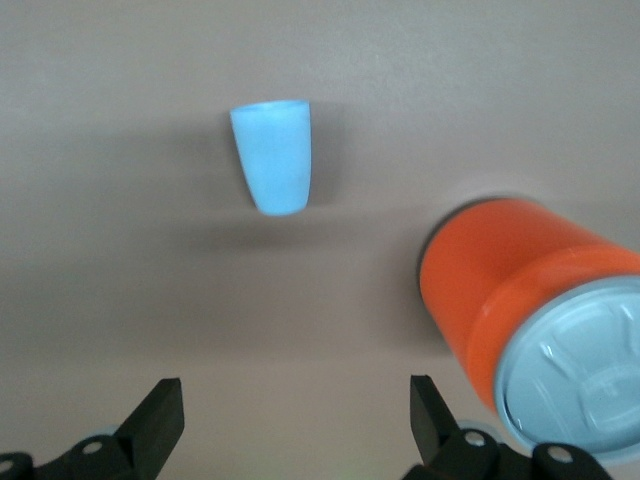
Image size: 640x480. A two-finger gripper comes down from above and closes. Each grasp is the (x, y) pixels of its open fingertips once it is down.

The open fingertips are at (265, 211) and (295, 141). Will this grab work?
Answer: No

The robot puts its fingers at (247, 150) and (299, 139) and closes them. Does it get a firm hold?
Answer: No

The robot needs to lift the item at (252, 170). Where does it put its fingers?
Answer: [[230, 152], [319, 140]]

